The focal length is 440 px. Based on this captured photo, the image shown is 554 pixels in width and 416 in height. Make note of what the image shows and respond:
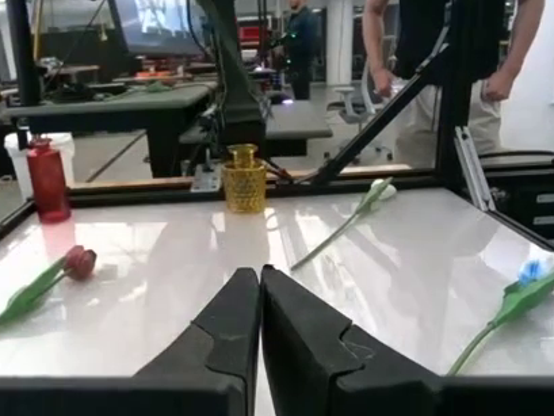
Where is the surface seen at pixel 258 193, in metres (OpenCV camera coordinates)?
(-0.028, -0.020, 0.597)

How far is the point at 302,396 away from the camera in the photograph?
0.070 m

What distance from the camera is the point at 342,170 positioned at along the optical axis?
0.768 metres

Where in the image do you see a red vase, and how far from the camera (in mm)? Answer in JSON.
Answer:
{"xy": [48, 178], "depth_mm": 643}

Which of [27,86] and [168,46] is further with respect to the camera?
[168,46]

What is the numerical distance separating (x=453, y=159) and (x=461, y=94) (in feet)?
0.343

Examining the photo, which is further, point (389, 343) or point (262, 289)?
point (389, 343)

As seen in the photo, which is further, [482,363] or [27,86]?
[27,86]

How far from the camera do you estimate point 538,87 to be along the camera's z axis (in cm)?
350.0

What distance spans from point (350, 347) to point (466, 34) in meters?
0.754

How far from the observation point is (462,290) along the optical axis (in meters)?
0.475

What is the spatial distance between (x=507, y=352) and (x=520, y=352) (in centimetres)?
1.0

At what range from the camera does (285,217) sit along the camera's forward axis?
0.677m

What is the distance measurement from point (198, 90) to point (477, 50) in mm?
743

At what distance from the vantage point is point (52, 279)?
1.514 ft

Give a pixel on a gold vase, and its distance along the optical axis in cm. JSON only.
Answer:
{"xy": [244, 178], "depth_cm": 58.5}

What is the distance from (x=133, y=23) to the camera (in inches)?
38.04

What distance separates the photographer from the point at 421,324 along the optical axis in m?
0.418

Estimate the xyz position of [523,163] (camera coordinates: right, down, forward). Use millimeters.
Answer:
(437, -80, 848)
